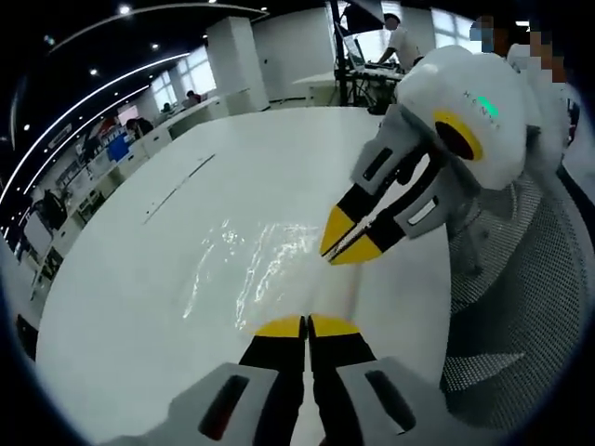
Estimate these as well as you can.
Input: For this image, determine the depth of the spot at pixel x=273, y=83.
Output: 3517mm
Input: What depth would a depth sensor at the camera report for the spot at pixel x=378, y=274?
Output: 210mm
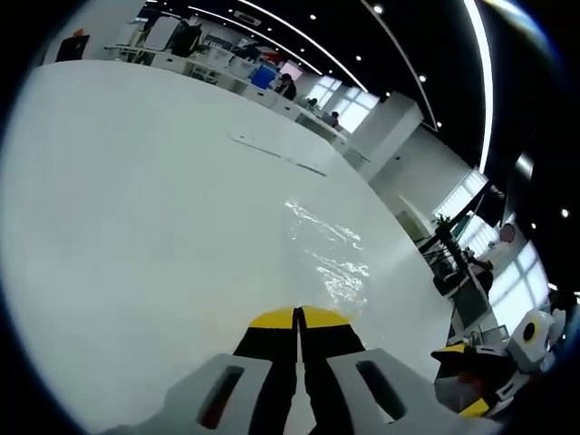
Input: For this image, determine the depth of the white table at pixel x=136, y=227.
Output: 133mm
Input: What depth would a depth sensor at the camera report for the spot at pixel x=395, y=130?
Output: 3122mm
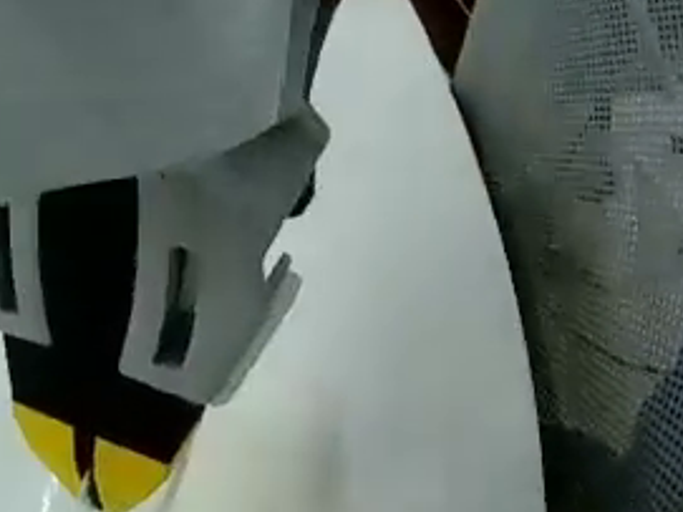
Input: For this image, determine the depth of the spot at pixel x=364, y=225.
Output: 281mm
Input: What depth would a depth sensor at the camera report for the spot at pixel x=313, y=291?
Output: 263mm
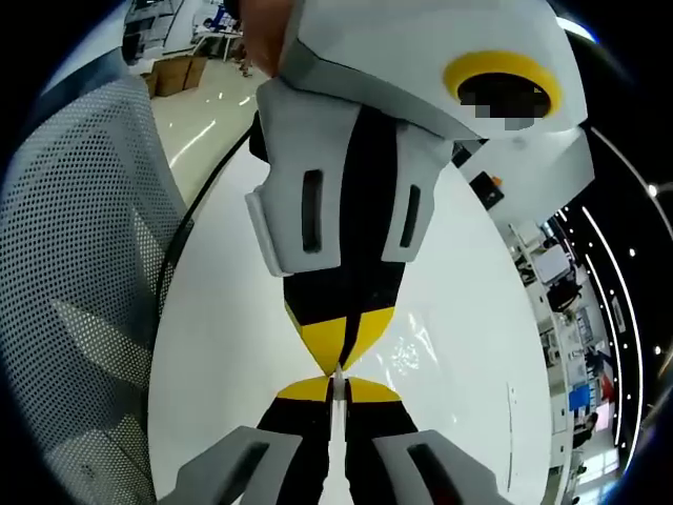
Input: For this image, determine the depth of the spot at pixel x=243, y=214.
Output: 226mm
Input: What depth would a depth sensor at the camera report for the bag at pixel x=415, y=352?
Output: 253mm
